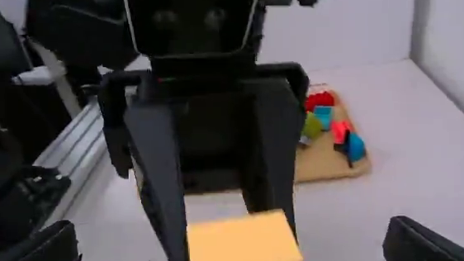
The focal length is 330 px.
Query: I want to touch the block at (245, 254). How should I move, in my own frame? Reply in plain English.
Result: 0.1 in right, 0.1 in down and 0.2 in back, relative to the hand.
